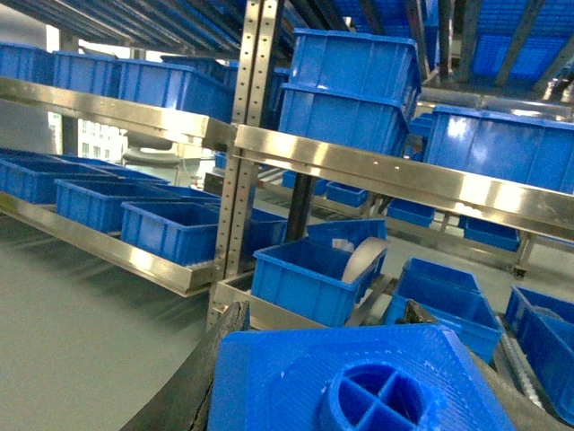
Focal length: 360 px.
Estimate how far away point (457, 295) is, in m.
1.478
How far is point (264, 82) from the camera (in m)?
1.227
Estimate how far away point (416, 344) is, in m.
0.069
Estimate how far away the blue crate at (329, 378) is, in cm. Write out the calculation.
Actual size ≈ 4.8 cm
Edges: (214, 378), (482, 378)
Size in pixels = 482 - 214 = 268 px
Depth = focal length × actual size / size in pixels = 360 × 4.8 / 268 = 6.4 cm
